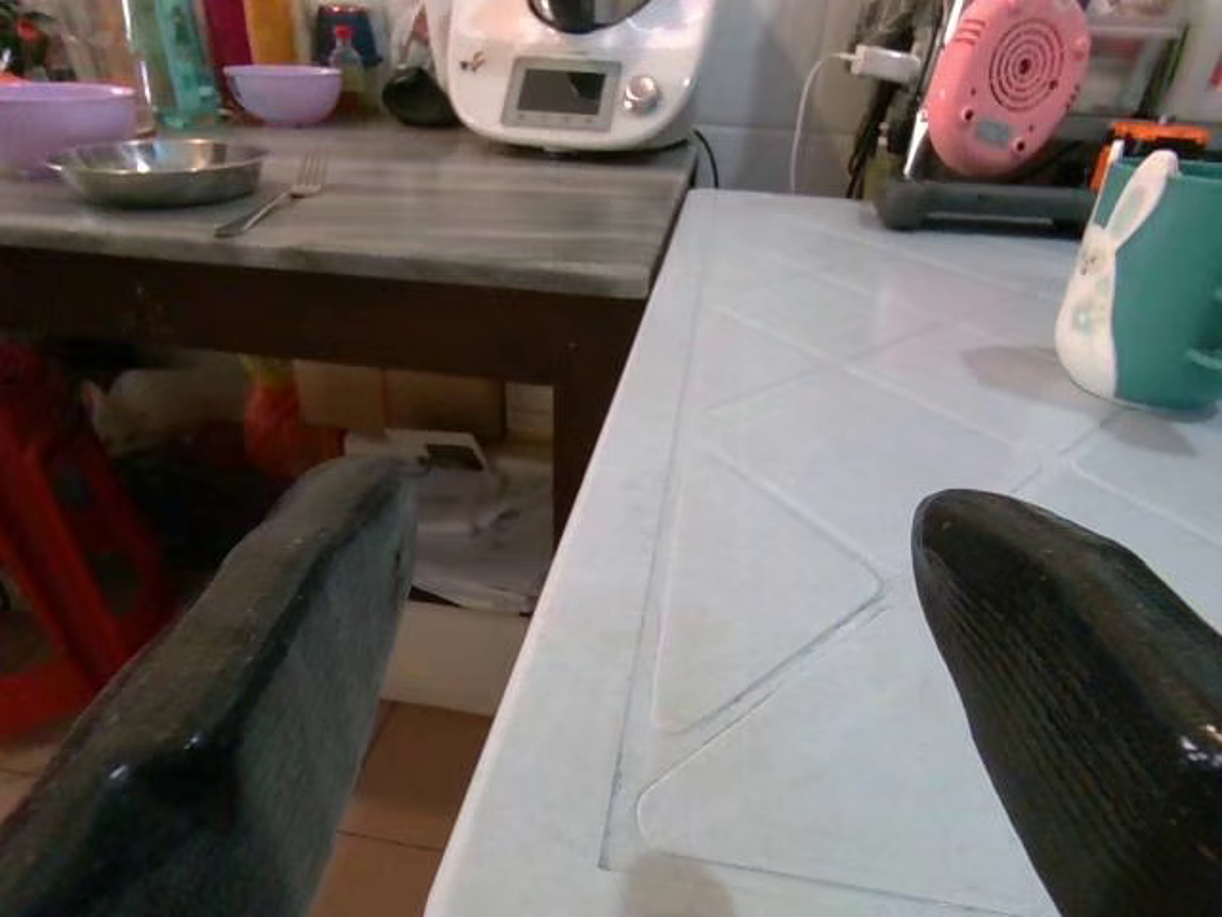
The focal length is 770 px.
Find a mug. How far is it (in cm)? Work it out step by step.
Pixel: (1146, 287)
Edge pixels: (1137, 157), (1137, 404)
Apparent span = 404 - 157 = 247 px
True span: about 9.9 cm
Depth = focal length * true span / apparent span = 770 * 9.9 / 247 = 30.9 cm
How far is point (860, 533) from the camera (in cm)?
23.9
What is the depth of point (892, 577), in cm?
22.0
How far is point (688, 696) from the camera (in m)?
0.178
